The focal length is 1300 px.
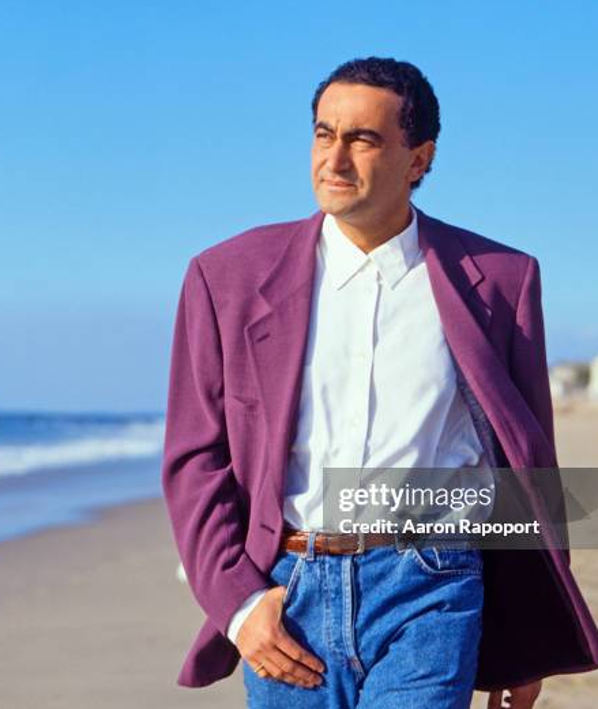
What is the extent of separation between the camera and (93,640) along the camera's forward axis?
7.38 m

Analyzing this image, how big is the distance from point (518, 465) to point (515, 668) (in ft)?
1.88

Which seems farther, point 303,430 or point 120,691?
point 120,691

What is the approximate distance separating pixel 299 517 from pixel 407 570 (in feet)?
0.88

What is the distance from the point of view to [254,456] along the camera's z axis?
2.91 m

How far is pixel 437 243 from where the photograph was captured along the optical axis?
3.08m

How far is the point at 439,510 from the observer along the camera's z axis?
2816 millimetres

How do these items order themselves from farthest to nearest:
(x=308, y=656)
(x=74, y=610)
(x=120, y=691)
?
1. (x=74, y=610)
2. (x=120, y=691)
3. (x=308, y=656)

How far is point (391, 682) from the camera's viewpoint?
108 inches

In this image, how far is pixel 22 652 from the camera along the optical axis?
713 centimetres

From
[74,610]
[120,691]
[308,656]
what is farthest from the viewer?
[74,610]

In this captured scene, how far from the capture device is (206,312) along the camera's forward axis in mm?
2998

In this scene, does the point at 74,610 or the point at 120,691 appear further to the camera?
the point at 74,610

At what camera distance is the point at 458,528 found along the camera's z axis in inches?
112

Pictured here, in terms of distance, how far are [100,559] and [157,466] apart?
13.2 m

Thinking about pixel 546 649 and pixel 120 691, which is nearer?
pixel 546 649

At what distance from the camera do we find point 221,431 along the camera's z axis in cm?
295

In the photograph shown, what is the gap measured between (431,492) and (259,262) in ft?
2.21

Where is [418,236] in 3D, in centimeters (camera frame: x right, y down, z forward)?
(28, -28, 308)

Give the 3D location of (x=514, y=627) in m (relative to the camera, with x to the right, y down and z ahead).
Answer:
(0.52, 0.66, 3.13)

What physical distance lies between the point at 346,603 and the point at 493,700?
729 millimetres

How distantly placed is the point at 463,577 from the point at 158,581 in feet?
22.0

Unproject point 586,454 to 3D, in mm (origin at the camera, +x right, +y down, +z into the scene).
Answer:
(4758, 1657, 21496)
